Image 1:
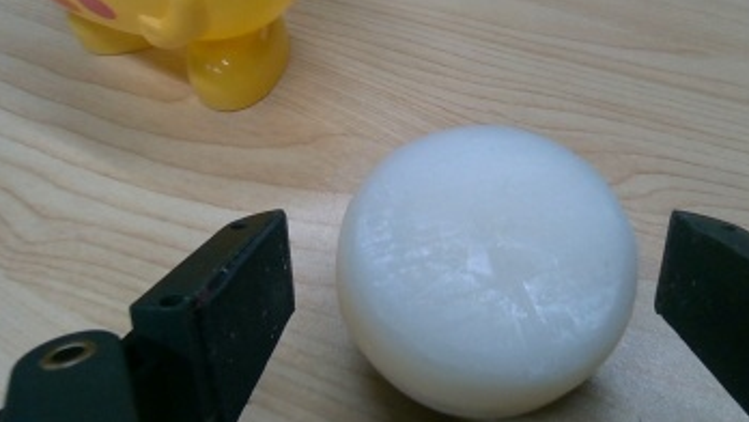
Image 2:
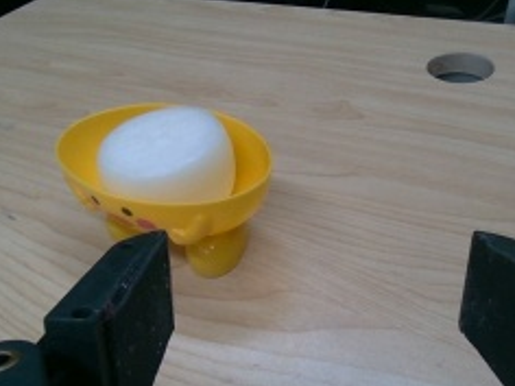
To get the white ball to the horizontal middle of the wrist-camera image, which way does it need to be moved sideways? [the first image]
Left

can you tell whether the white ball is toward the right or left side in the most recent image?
Left

